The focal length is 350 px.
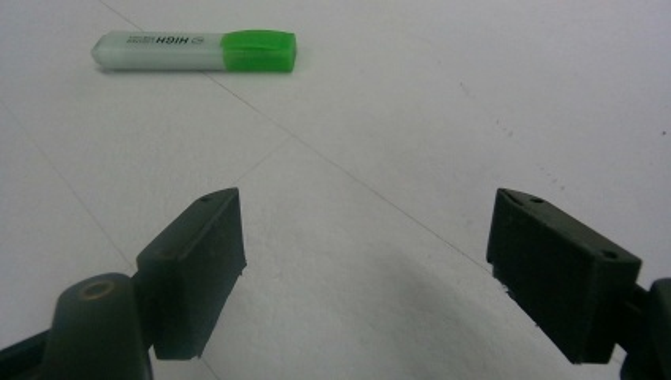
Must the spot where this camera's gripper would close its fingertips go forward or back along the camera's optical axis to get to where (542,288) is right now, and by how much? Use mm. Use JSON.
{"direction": "back", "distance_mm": 35}

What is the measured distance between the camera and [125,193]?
161 millimetres

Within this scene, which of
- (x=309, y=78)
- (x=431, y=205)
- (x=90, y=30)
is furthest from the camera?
(x=90, y=30)

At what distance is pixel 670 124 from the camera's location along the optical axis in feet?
0.576

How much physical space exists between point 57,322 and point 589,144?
0.210 metres

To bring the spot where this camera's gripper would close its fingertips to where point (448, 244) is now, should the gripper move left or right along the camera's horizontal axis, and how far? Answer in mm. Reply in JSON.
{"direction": "right", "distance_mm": 38}

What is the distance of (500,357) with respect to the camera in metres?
0.120

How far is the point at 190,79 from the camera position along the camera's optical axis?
203mm

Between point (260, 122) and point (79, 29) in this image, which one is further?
point (79, 29)

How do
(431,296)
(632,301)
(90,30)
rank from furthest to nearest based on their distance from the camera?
(90,30) → (431,296) → (632,301)

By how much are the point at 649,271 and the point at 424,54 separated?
153 millimetres

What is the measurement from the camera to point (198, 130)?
0.182 meters

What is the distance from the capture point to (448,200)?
0.507 ft

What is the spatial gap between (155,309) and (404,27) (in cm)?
22.0

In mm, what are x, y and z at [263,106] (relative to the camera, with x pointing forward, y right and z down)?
(189, -39, -45)

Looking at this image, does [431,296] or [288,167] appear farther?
[288,167]

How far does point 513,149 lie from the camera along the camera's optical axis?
6.65 inches

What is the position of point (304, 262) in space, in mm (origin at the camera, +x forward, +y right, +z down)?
(141, -12, 30)

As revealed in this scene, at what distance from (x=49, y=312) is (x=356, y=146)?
0.145m

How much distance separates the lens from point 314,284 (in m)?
0.136

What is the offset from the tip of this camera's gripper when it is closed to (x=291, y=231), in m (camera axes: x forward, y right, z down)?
(0.036, -0.027, 0.012)

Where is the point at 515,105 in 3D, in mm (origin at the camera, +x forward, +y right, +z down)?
(185, 97, -46)

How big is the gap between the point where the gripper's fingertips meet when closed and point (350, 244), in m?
0.036

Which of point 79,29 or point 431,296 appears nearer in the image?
point 431,296

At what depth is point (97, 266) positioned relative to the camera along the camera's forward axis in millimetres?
142

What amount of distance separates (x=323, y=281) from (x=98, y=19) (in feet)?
0.826

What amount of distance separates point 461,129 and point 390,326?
0.106m
